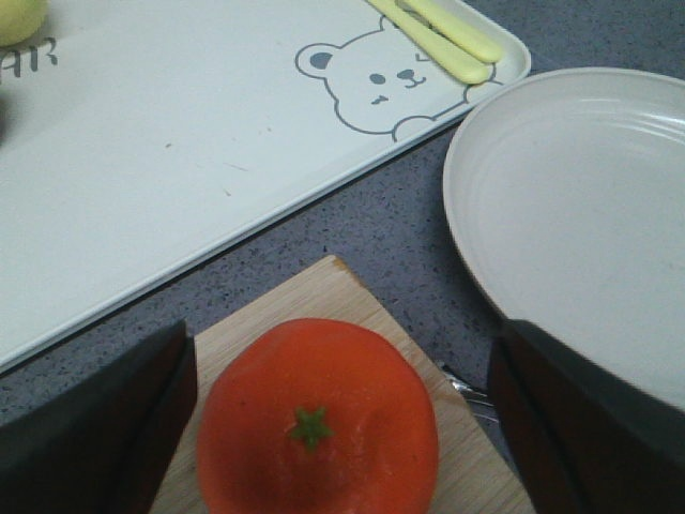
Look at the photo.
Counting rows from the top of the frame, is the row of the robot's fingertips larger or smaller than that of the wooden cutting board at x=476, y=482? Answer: smaller
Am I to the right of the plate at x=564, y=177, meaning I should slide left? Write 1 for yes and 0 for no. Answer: 0
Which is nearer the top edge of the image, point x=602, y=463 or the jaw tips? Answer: the jaw tips
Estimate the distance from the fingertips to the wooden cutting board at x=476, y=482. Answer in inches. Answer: approximately 3.6 inches
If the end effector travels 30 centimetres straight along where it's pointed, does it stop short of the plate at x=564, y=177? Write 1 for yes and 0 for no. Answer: 0
